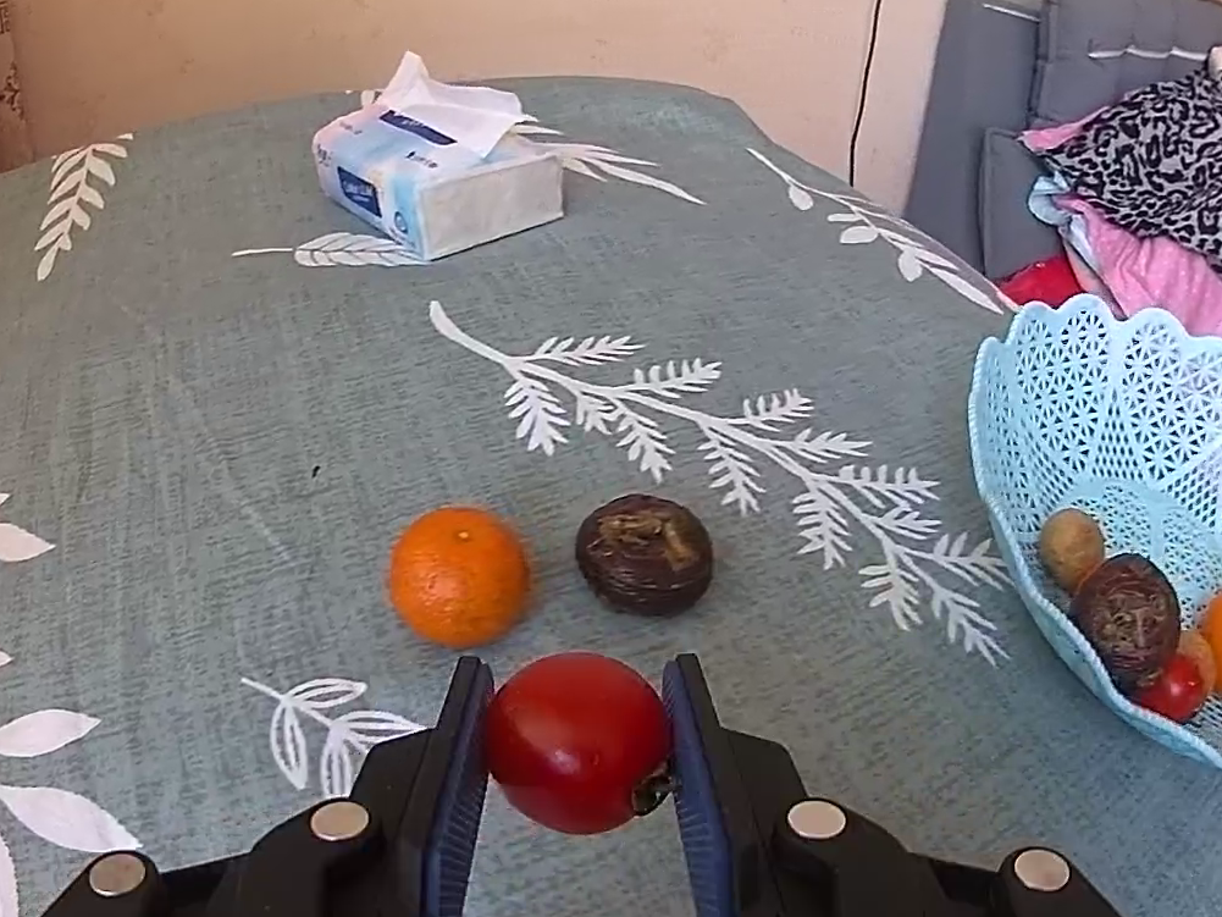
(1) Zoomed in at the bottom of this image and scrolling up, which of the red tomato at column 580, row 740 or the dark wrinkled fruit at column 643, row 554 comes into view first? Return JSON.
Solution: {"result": "the red tomato"}
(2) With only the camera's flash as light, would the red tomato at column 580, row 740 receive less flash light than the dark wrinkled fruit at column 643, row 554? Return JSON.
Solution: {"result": "no"}
